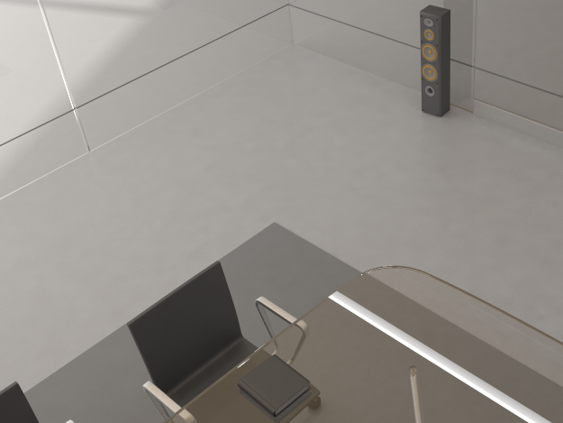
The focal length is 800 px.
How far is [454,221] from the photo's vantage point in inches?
169

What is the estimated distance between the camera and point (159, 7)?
5.24 metres

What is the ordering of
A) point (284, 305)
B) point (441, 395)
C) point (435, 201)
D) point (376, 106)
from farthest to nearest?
point (376, 106) > point (435, 201) > point (284, 305) > point (441, 395)

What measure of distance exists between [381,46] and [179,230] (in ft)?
6.54

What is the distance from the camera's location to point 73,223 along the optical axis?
4.72 m

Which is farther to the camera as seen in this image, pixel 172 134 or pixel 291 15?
pixel 291 15

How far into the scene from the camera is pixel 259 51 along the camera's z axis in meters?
6.00

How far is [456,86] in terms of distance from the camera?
202 inches

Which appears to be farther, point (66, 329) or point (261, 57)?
point (261, 57)

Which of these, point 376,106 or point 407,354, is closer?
point 407,354

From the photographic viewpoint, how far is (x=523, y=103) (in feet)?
15.6

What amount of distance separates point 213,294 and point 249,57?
3.23 metres

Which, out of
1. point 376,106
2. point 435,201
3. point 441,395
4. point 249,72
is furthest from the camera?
point 249,72

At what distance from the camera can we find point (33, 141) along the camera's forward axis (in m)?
5.00

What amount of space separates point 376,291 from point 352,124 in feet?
7.95

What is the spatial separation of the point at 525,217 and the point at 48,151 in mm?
2934

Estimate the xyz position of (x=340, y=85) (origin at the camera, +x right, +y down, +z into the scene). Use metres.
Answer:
(0.41, -0.89, 5.62)

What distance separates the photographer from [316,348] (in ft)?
9.03

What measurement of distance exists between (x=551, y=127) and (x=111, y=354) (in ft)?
9.25

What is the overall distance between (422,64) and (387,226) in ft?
4.08

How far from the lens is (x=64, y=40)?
4874mm

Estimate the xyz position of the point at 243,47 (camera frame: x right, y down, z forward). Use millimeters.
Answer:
(-275, -1203, 5872)

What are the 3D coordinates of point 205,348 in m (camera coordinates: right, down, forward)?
(-0.29, 0.53, 3.13)
